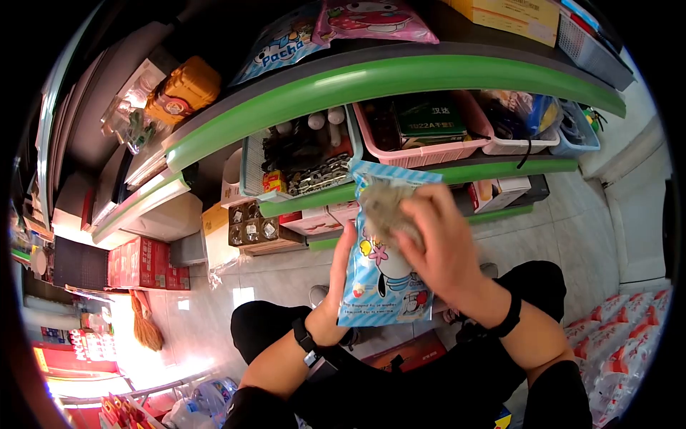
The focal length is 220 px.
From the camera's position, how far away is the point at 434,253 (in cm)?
22.1

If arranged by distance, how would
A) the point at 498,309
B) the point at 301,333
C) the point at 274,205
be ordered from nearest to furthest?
the point at 498,309, the point at 301,333, the point at 274,205

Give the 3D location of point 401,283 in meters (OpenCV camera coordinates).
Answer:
(0.074, 0.070, 0.273)

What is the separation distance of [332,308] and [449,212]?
191 mm

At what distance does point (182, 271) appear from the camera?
1.18 metres

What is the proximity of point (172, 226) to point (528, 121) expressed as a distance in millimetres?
1350

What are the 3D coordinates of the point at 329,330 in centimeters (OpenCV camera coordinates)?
(-2.1, 14.5, 29.2)

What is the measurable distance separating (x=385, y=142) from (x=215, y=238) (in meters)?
0.81

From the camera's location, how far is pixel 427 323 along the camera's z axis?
0.80 m

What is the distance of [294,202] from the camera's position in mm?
473

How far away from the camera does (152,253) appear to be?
0.95 metres

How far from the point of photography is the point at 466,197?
2.362 feet

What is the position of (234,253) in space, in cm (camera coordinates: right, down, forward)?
(-43.6, 9.7, 79.8)

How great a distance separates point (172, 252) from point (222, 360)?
0.81m

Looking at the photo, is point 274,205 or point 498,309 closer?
point 498,309

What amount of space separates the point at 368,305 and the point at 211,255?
2.754ft

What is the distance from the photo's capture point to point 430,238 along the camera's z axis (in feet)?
0.72

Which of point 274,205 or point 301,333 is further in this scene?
point 274,205

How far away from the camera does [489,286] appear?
222mm

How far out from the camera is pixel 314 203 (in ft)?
1.57

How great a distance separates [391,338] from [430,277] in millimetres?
737

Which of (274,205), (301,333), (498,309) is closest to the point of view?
(498,309)
